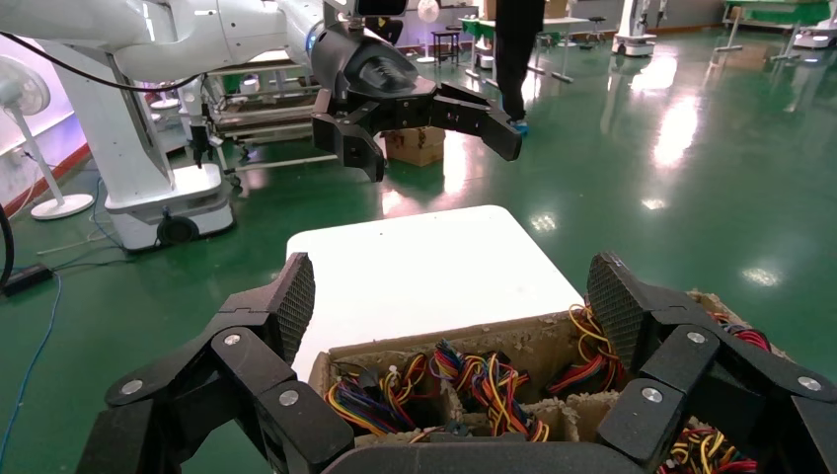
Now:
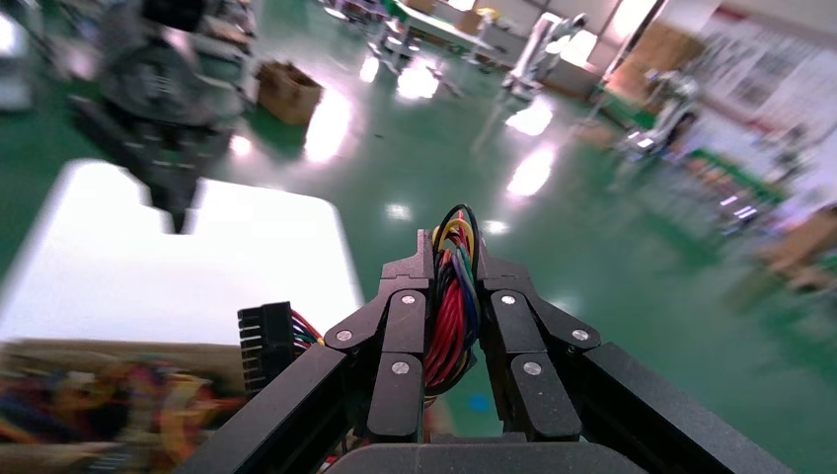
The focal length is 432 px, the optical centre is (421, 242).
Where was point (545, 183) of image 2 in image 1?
[700, 130]
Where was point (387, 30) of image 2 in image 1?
[477, 51]
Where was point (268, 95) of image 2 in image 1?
[398, 147]
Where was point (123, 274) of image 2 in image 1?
[355, 312]
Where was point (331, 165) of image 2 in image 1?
[473, 187]
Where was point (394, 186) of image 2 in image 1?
[536, 191]
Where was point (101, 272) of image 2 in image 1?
[338, 315]
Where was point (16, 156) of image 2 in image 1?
[235, 261]
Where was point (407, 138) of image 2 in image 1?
[534, 139]
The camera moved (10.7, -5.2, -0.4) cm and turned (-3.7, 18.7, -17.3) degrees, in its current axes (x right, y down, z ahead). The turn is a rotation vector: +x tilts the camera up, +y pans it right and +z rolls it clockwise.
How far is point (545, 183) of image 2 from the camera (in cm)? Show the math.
In image 1: (700, 130)
Lens distortion: small
With the camera's turn undone = (700, 130) rotated by (3.7, -18.7, 17.3) degrees = (554, 176)
Parallax in x = 554 − 545 = 9 px, too small to triangulate
Depth by eye ≈ 320.4 cm
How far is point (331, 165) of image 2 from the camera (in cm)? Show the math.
In image 1: (473, 187)
Lens distortion: small
With the camera's turn undone = (473, 187) rotated by (3.7, -18.7, 17.3) degrees = (351, 155)
Parallax in x = 351 − 331 = 20 px
Pixels from centre = 351 − 421 = -70 px
Depth = (focal length × move right − pixels from centre × move ahead) ÷ parallax = (432 × 10.7 − (-70) × (-0.4)) ÷ 20 = (4622.4 − 28) ÷ 20 = 4594.4 ÷ 20 = 229.7 cm
